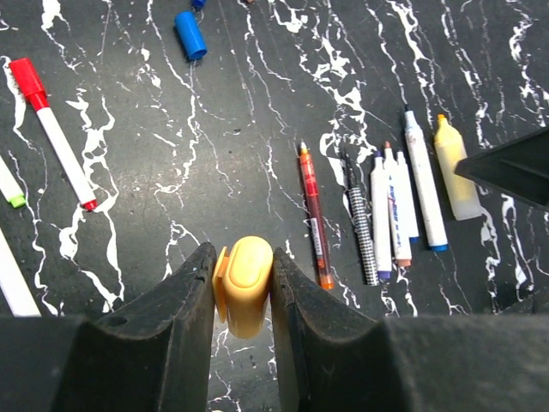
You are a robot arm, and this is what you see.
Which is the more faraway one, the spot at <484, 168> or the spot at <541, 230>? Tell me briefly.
the spot at <541, 230>
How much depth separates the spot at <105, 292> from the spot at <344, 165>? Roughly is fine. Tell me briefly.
9 cm, approximately.
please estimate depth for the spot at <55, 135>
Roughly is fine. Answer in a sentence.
The spot at <55, 135> sits about 23 cm away.
